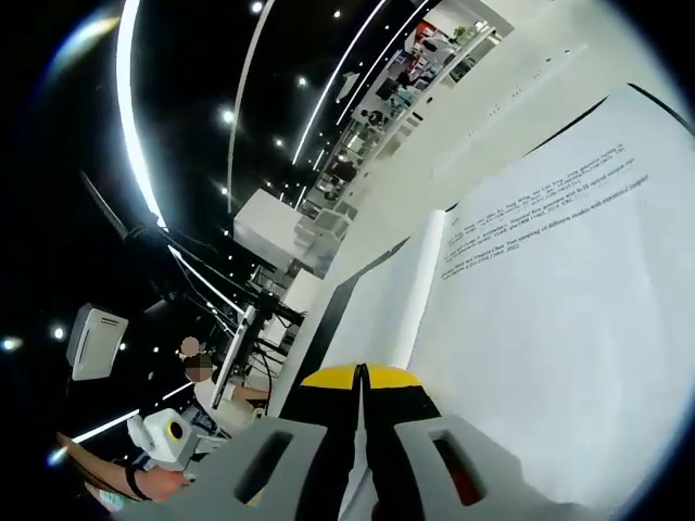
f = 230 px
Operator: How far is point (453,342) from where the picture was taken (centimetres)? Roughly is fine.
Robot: 10
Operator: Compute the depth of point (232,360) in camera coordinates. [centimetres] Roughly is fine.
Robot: 43
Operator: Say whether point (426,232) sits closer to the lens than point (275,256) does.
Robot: Yes.
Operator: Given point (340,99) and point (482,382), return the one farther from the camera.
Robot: point (340,99)
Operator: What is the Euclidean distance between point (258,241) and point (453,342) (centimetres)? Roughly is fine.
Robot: 470
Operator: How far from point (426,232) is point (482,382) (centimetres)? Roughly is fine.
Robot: 13
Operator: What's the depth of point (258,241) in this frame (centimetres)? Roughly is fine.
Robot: 432
